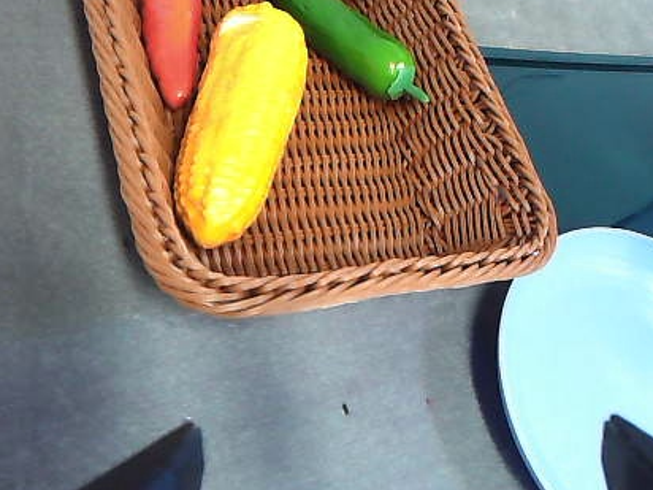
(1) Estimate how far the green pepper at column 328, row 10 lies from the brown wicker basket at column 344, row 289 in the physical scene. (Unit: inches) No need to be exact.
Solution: 7 inches.
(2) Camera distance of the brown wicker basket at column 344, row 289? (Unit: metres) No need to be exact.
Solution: 0.29 metres.
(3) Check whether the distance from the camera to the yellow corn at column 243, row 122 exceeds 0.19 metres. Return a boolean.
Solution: True
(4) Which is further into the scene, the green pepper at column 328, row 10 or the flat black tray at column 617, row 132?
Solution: The flat black tray.
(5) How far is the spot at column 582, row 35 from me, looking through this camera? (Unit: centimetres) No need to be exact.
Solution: 55 centimetres.
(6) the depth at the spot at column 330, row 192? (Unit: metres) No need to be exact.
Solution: 0.38 metres.
